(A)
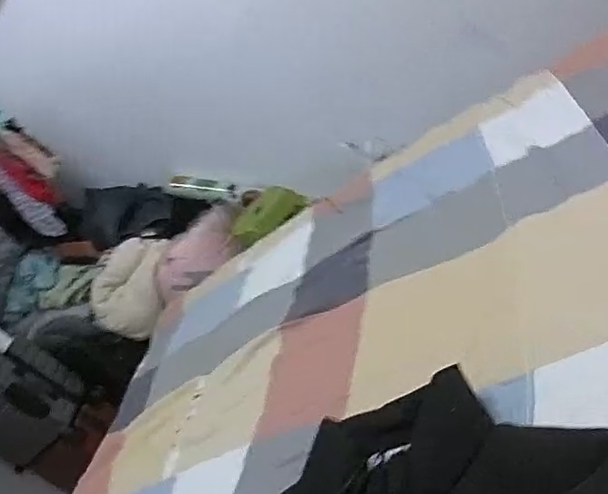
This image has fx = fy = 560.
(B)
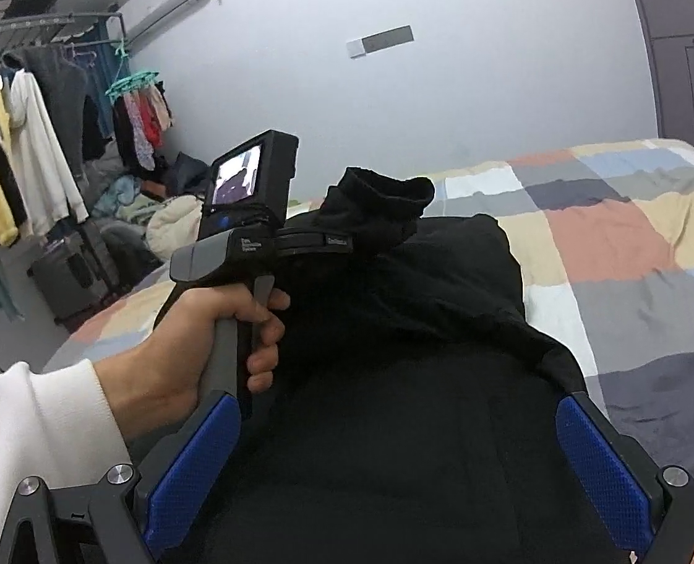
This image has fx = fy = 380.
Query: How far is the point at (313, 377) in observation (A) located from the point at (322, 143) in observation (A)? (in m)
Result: 1.56
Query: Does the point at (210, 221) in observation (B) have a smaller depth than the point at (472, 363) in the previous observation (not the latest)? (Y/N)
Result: Y
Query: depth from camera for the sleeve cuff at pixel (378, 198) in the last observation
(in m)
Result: 0.28
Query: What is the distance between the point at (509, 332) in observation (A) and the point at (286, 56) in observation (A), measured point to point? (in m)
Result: 1.68
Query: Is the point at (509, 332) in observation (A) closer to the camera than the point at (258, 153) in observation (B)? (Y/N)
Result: N
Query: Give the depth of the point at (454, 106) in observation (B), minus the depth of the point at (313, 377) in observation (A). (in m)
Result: 0.97
